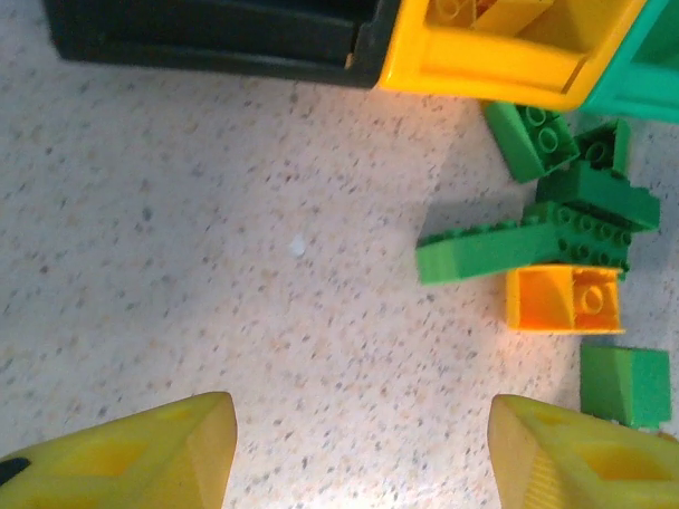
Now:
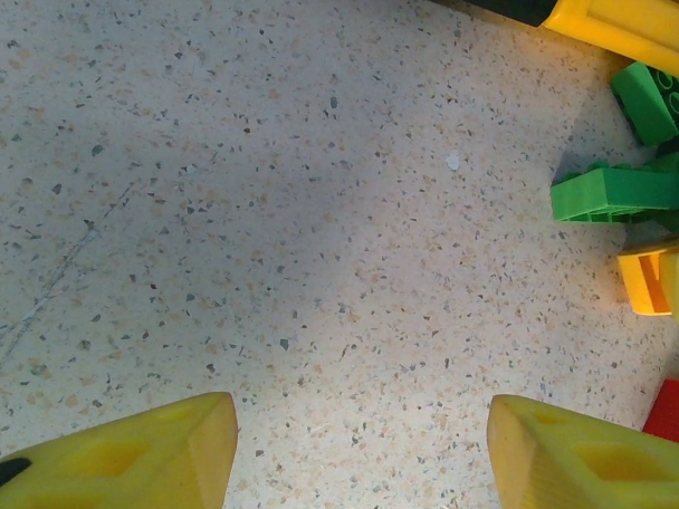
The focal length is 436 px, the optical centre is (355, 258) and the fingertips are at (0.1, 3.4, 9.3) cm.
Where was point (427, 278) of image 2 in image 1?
[274, 381]
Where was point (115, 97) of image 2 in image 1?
out of view
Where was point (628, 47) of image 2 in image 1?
[480, 90]
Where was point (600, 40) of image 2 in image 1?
[445, 90]
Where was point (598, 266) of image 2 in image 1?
[474, 321]
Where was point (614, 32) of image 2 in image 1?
[459, 81]
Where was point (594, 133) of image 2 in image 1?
[465, 176]
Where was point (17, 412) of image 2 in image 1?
out of view
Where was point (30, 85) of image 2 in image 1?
out of view
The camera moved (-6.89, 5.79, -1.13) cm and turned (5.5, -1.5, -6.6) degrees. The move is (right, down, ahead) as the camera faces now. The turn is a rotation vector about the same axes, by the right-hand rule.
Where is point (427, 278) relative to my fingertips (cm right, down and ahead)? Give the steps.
Match in image 1: (274, 381)
Lens distortion: small
With the camera's turn undone = (274, 381) rotated by (-5.5, 1.5, 6.6) degrees = (267, 417)
Shift in x = 267 - 427 = -160 px
Pixels from centre = 267 - 355 = -88 px
Depth = (focal length · move right - pixels from centre · move ahead) / shift = (436 · (-6.89) - (-88) · (-1.13)) / (-160) = (-3004.04 - 99.44) / (-160) = -3103.48 / (-160) = 19.4 cm
Right of the camera = (x - centre x) · depth / focal length = (427 - 355) · 19.4 / 436 = 3.2 cm
Down from the camera = (y - centre y) · depth / focal length = (278 - 258) · 19.4 / 436 = 0.9 cm
Offset = (right, down, depth) - fingertips = (3.2, 0.9, 19.4) - (0.1, 3.4, 9.3) = (3.1, -2.5, 10.1) cm
Is that point where the fingertips would close? no
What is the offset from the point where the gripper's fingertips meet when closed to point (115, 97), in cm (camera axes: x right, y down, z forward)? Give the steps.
Match in image 1: out of view, so can't triangulate
Depth ≈ 15.8 cm
Right of the camera = (x - centre x) · depth / focal length = (115 - 355) · 15.8 / 436 = -8.7 cm
Down from the camera = (y - centre y) · depth / focal length = (97 - 258) · 15.8 / 436 = -5.8 cm
Offset = (right, down, depth) - fingertips = (-8.7, -5.8, 15.8) - (0.1, 3.4, 9.3) = (-8.8, -9.2, 6.5) cm
Is that point where the fingertips would close? no
